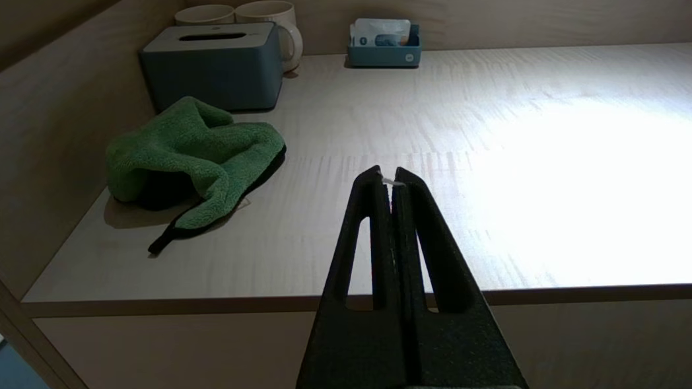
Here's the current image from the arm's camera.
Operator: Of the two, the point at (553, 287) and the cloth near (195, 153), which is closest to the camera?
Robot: point at (553, 287)
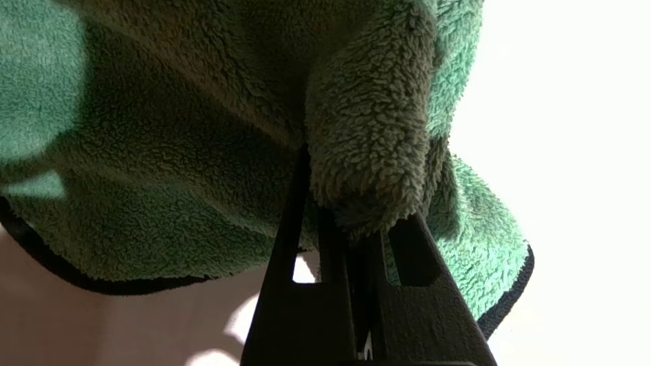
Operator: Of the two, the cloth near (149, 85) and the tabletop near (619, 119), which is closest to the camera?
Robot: cloth
